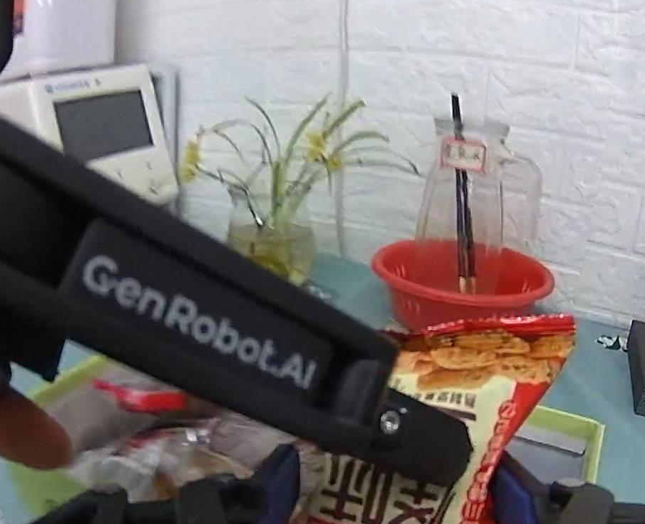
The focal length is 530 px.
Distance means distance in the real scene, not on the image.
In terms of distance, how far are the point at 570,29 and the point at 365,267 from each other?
393mm

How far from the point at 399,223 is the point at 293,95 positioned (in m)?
0.225

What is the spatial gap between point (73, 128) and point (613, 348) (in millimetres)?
726

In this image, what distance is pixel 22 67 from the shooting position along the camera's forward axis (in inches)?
25.33

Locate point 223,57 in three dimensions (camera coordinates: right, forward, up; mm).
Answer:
(-150, 733, 304)

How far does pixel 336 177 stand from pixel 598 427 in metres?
0.519

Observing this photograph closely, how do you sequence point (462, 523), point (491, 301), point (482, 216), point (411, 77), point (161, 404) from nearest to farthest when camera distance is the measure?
1. point (462, 523)
2. point (161, 404)
3. point (491, 301)
4. point (482, 216)
5. point (411, 77)

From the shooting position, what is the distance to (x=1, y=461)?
325 millimetres

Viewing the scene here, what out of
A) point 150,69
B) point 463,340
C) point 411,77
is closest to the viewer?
point 463,340

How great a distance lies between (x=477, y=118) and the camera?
0.527 metres

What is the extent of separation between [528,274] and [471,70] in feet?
0.797

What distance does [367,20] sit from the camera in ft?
2.006

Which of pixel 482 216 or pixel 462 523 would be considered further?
pixel 482 216

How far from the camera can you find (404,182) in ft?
2.129

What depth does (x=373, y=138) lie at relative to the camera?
649 mm

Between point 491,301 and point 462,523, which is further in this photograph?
point 491,301

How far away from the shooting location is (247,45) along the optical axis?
708mm

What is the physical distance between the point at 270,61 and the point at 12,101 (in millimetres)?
373

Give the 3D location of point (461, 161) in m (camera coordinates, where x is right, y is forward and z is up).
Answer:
(0.133, 0.499, 0.100)

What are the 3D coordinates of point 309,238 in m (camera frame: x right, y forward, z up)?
(-0.016, 0.618, 0.028)

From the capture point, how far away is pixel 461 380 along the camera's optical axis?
0.469ft

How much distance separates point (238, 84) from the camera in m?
0.732
